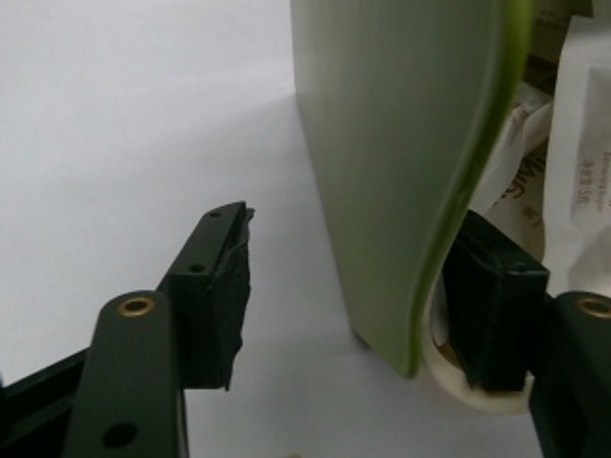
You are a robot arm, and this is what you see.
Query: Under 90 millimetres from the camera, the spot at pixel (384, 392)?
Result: Nope
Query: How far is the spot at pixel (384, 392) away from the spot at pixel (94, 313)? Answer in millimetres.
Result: About 107 millimetres
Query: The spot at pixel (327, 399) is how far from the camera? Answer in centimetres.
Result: About 13.4 centimetres
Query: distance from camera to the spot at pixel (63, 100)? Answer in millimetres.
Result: About 207 millimetres
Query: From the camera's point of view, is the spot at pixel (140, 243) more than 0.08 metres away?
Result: Yep
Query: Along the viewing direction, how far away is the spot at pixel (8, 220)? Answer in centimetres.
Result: About 17.2 centimetres
